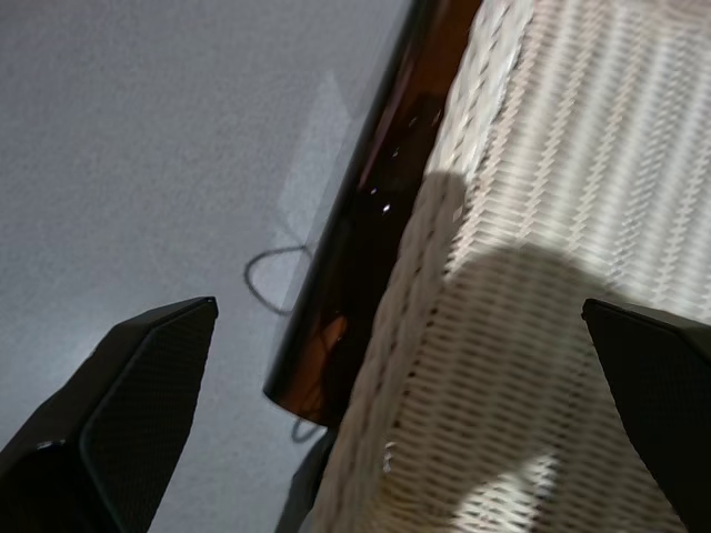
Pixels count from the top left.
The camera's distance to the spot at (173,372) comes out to 8.9cm.
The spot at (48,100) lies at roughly 55.3cm from the camera.
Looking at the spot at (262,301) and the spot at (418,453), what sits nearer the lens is the spot at (418,453).
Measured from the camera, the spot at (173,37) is 54.6cm away.
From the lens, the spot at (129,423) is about 7.1cm away.
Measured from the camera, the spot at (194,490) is 54.6cm away.
